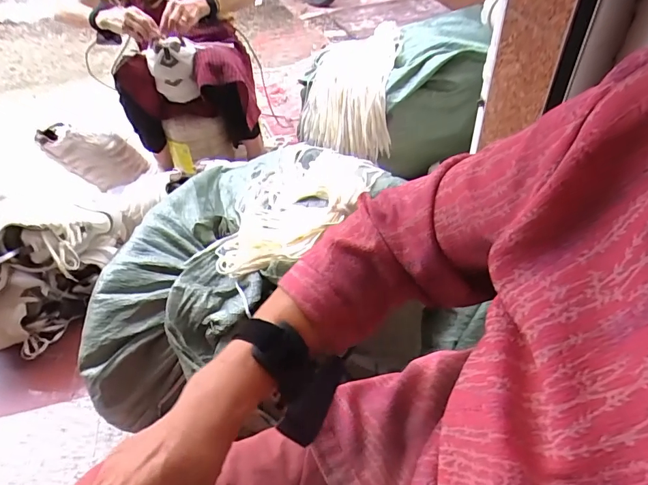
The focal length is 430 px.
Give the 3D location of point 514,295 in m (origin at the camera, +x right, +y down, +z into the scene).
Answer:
(0.103, 0.029, 0.235)

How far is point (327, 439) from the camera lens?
14.78 inches

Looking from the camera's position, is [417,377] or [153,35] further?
[153,35]

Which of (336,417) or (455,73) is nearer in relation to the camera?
(336,417)

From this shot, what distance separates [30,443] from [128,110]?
86.7cm

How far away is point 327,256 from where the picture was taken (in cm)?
35.0

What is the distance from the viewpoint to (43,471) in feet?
2.616

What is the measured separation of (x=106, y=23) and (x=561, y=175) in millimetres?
1285

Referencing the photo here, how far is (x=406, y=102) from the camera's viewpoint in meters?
1.252

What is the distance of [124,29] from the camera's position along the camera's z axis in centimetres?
115.6

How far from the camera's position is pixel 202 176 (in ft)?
3.127

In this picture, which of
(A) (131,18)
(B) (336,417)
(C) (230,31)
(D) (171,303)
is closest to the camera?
(B) (336,417)

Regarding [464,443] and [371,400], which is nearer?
[464,443]

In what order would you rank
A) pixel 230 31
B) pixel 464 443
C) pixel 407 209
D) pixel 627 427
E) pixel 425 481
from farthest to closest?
1. pixel 230 31
2. pixel 407 209
3. pixel 425 481
4. pixel 464 443
5. pixel 627 427

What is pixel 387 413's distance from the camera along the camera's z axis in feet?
1.278

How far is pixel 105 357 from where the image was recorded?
2.247ft

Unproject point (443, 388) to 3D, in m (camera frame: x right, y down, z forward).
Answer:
(0.109, 0.133, 0.394)

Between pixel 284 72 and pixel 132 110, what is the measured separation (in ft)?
5.211

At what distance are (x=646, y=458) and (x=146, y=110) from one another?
1329mm

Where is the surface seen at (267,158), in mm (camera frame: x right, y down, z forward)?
(-130, -194, 1000)

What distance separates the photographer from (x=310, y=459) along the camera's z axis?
363 millimetres

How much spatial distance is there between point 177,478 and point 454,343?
0.631 m

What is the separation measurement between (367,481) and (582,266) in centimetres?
24.1
